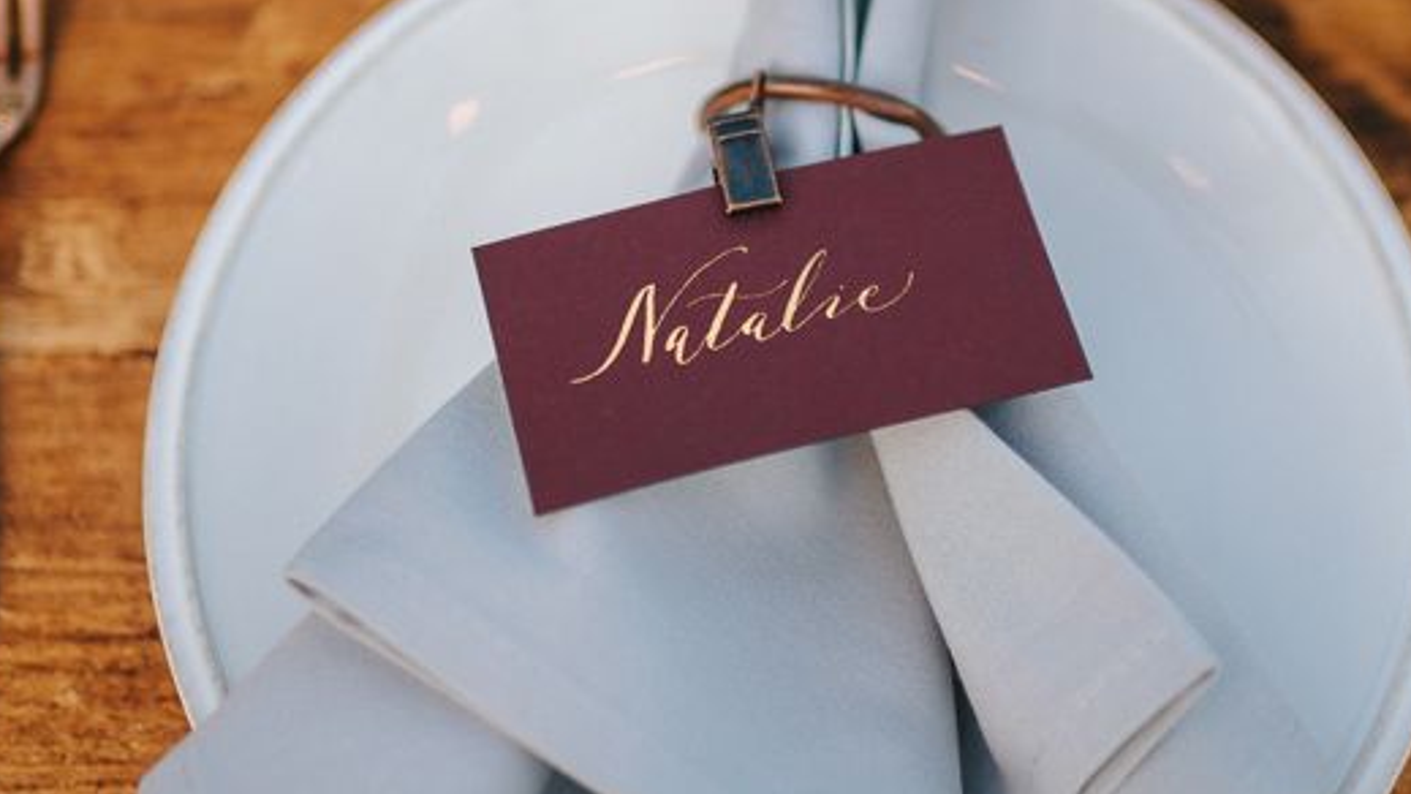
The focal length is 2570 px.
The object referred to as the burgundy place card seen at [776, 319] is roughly 3.5 in long.
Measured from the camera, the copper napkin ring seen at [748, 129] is 16.4 in away.
